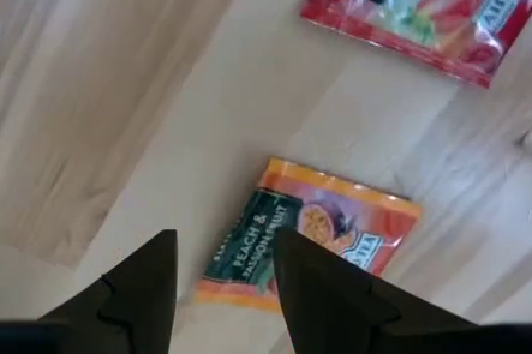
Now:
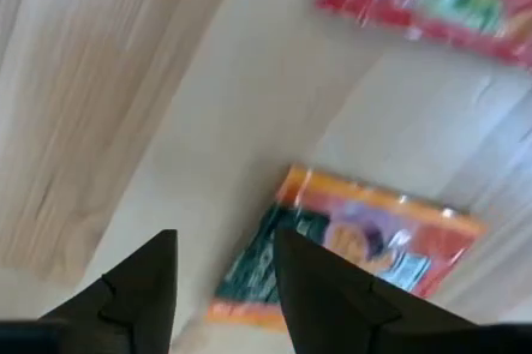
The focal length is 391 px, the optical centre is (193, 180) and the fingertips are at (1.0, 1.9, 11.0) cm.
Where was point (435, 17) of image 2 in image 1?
[389, 32]
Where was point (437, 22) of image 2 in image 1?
[390, 37]
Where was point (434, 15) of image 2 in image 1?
[388, 30]
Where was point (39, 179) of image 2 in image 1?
[53, 161]
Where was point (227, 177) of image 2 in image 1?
[219, 165]
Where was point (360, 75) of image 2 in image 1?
[333, 77]
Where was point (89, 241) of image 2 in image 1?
[94, 220]
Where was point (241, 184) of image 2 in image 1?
[230, 171]
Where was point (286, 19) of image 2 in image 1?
[278, 27]
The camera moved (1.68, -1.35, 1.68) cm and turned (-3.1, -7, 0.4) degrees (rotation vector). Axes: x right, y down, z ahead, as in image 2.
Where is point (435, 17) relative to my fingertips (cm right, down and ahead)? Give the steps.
Same point in image 1: (389, 32)
Lens distortion: small
With the camera's turn undone = (389, 32) rotated by (3.1, 7, -0.4) degrees = (457, -7)
Disparity in y = -7 - 17 = -24 px
Pixels from centre = -7 - 180 = -187 px
Depth = (focal length · move down - pixels from centre · move ahead) / disparity = (391 · (-1.35) - (-187) · 1.68) / (-24) = (-527.85 - (-314.16)) / (-24) = -213.69 / (-24) = 8.9 cm
Right of the camera = (x - centre x) · depth / focal length = (435 - 193) · 8.9 / 391 = 5.5 cm
Down from the camera = (y - centre y) · depth / focal length = (17 - 180) · 8.9 / 391 = -3.7 cm
Offset = (right, down, depth) - fingertips = (5.5, -3.7, 8.9) - (1.0, 1.9, 11.0) = (4.5, -5.6, -2.1) cm
Between the fingers? no
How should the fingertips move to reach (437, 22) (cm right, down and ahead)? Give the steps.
Same point in image 1: (390, 37)
Lens distortion: small
With the camera's turn undone = (390, 37) rotated by (3.1, 7, -0.4) degrees = (458, -1)
Disparity in y = -1 - 22 = -23 px
Pixels from centre = -1 - 180 = -181 px
Depth = (focal length · move down - pixels from centre · move ahead) / disparity = (391 · (-1.35) - (-181) · 1.68) / (-23) = (-527.85 - (-304.08)) / (-23) = -223.77 / (-23) = 9.7 cm
Right of the camera = (x - centre x) · depth / focal length = (437 - 193) · 9.7 / 391 = 6.1 cm
Down from the camera = (y - centre y) · depth / focal length = (22 - 180) · 9.7 / 391 = -3.9 cm
Offset = (right, down, depth) - fingertips = (6.1, -3.9, 9.7) - (1.0, 1.9, 11.0) = (5.1, -5.8, -1.3) cm
Between the fingers? no
